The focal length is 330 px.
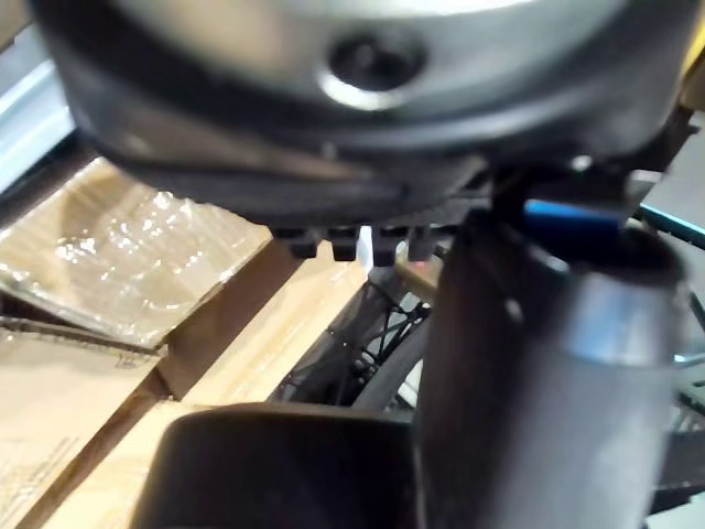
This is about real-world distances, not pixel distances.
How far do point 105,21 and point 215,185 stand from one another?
0.02 metres

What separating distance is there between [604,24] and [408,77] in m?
0.03

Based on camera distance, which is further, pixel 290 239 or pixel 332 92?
pixel 290 239

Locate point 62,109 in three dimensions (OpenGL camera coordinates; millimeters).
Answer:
(-145, 82, -153)

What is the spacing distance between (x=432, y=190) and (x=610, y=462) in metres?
0.05

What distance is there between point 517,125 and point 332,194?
31 mm

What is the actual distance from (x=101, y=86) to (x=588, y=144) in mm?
73

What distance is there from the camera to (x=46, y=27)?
0.04 meters

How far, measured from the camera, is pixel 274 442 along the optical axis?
8.0 centimetres

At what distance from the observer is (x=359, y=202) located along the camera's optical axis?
0.06 metres

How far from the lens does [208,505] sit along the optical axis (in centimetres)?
7.3

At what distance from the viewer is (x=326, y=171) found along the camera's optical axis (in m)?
0.06

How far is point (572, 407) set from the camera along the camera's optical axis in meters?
0.05

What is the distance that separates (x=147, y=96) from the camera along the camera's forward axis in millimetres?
47

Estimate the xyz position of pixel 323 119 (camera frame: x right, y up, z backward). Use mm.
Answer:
(-7, 25, -50)

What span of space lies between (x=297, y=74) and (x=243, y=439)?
79 millimetres

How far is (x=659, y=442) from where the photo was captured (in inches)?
1.96

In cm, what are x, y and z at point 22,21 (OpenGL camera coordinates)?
(-15.2, 11.5, -13.5)

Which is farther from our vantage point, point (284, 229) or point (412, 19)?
point (284, 229)

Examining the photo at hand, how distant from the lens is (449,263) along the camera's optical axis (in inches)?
2.53

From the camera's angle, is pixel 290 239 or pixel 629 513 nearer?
pixel 629 513
